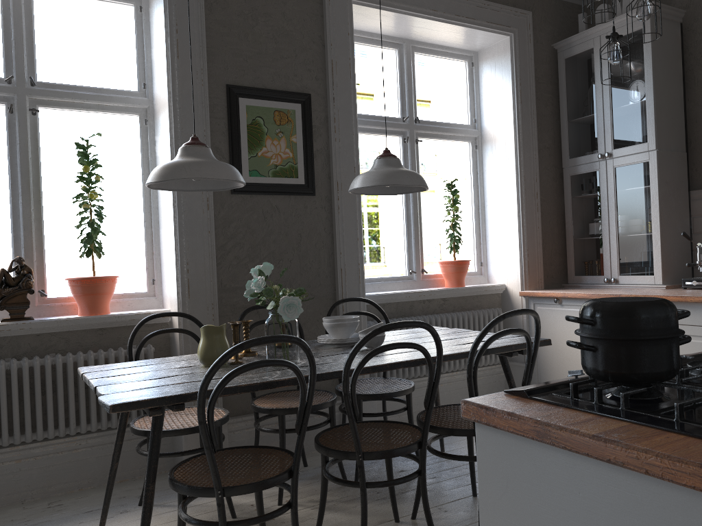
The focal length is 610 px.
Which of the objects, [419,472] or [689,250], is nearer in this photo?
[419,472]

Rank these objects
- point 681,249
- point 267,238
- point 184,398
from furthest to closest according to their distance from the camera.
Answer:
point 681,249 → point 267,238 → point 184,398

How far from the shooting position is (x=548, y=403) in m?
1.10

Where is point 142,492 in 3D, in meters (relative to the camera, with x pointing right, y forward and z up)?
(-1.13, 2.91, -1.10)

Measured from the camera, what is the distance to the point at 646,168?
4127 mm

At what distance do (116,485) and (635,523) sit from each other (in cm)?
304

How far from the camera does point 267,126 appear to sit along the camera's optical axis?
3532 millimetres

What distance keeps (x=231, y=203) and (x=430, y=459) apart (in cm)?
182

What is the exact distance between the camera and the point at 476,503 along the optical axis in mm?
2771

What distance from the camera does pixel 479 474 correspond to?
113 centimetres

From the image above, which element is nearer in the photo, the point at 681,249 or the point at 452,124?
the point at 681,249

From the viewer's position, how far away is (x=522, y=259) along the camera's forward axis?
455 centimetres

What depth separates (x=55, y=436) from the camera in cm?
313

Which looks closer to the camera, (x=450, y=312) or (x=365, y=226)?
(x=450, y=312)

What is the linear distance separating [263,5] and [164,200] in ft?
4.19

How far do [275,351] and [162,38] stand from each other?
6.53ft

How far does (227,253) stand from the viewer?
11.2 ft

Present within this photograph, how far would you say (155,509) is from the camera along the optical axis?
2.86 m

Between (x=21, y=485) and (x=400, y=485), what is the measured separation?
189 centimetres

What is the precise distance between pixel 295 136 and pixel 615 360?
287 cm

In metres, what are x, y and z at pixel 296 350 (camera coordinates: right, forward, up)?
(-0.32, 2.39, -0.34)

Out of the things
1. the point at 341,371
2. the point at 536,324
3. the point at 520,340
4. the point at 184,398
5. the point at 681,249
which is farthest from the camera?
the point at 681,249

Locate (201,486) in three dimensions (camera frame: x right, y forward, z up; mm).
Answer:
(-553, 1908, -703)
